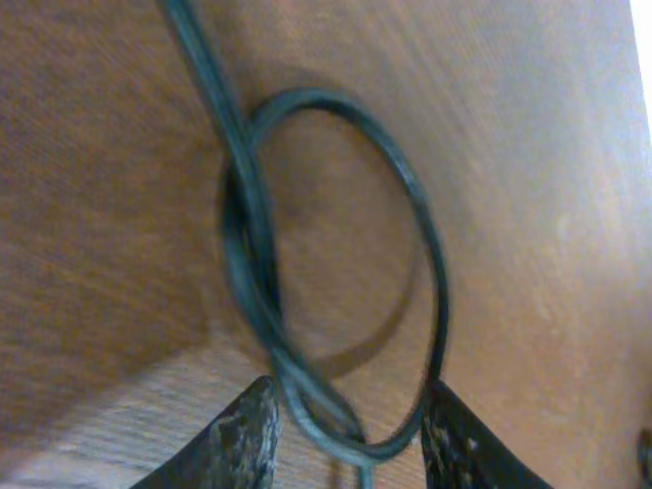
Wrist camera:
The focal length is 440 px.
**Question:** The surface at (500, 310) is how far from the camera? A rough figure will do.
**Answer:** 22 cm from the camera.

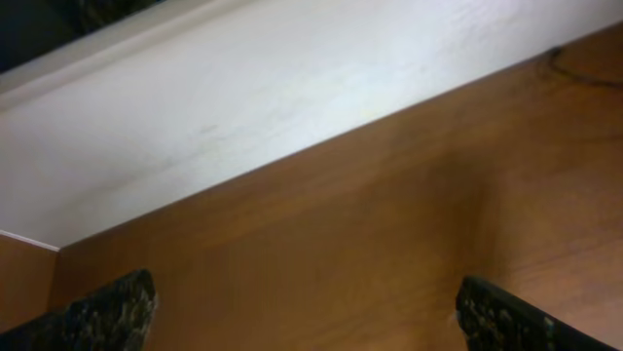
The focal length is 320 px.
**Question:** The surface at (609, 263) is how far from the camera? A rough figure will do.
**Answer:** 49 cm from the camera.

